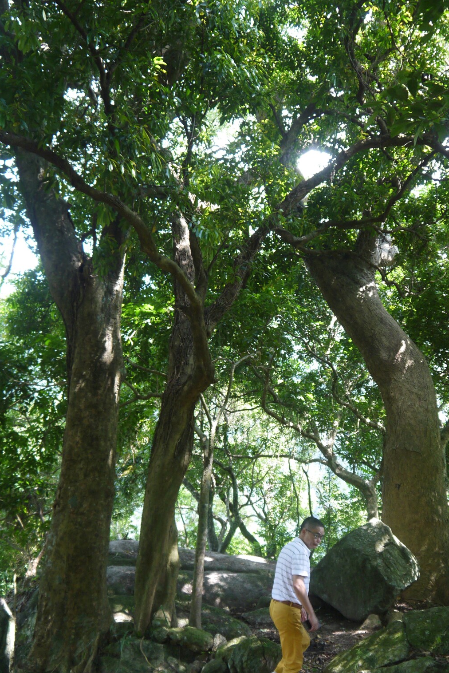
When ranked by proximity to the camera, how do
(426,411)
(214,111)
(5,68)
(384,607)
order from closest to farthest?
(5,68), (384,607), (426,411), (214,111)

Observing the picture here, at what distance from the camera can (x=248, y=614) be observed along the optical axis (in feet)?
29.1

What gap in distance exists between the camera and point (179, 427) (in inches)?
288

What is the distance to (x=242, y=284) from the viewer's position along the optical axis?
8626 millimetres

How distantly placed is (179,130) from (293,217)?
2.50 m

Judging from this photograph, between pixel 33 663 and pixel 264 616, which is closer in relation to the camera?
pixel 33 663

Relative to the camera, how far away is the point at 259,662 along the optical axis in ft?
18.3

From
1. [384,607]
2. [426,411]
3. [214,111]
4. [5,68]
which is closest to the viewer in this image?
[5,68]

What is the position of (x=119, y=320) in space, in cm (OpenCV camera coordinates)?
(-143, -21, 771)

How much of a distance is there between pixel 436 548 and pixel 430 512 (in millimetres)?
543

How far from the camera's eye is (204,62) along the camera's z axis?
281 inches

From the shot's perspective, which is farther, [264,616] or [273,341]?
[273,341]

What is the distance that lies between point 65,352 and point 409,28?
769cm

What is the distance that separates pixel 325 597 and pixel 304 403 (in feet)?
18.0

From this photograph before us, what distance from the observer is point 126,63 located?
6.10m

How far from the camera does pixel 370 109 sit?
9.53m

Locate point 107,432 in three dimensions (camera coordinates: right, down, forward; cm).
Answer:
(-149, 123, 713)

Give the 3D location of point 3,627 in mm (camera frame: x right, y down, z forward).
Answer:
(-2806, 3691, 6982)

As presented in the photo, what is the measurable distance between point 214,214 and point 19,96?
2.89m

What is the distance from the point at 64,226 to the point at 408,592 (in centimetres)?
734

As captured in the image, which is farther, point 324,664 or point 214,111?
point 214,111

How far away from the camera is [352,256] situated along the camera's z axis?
10.8 metres

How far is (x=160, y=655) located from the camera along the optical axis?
20.9 ft
